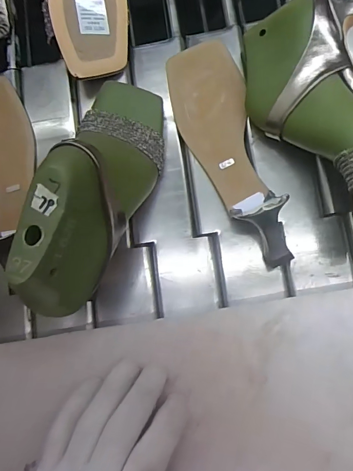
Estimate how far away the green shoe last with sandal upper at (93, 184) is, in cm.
31.6
